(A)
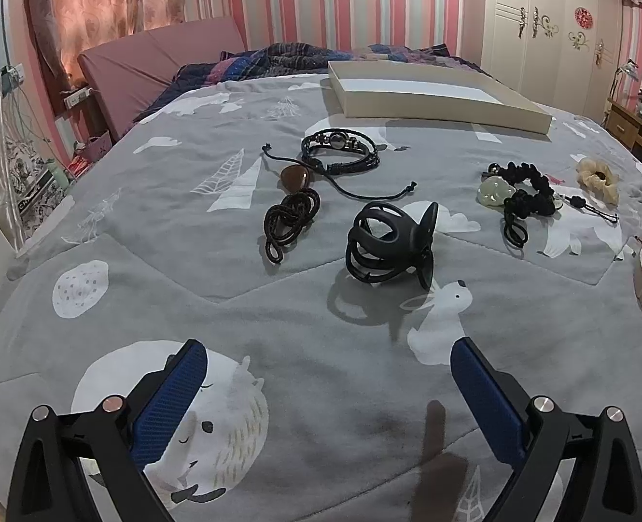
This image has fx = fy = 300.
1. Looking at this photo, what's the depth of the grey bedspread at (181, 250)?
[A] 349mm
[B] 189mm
B
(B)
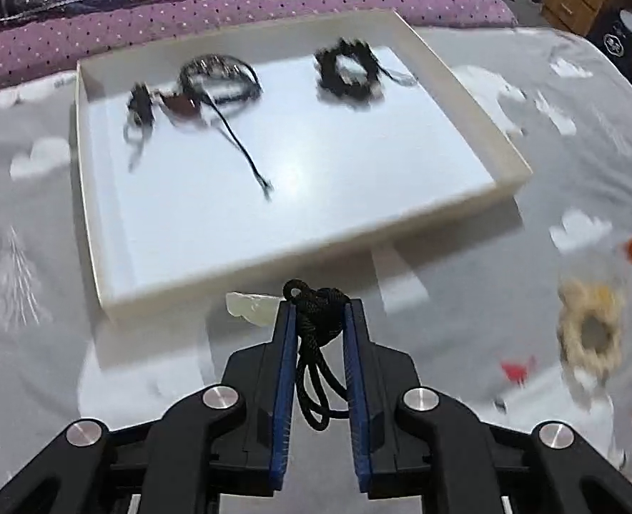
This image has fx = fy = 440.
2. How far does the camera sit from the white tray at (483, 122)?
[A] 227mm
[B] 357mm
B
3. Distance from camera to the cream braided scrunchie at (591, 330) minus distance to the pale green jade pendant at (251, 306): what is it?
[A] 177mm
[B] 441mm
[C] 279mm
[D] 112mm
D
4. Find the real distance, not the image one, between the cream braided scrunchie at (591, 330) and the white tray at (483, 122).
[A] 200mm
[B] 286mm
A
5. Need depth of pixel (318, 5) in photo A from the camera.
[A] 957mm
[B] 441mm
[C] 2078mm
C
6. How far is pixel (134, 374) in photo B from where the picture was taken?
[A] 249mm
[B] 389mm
A
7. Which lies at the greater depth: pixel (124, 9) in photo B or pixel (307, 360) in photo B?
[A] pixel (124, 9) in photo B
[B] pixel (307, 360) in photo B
A
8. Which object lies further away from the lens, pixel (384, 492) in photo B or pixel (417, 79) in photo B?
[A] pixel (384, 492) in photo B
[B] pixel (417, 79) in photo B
B
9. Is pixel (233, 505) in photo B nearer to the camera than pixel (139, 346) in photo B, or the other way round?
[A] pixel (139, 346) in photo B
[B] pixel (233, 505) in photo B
B
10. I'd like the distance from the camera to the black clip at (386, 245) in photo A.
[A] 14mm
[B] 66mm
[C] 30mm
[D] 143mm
D
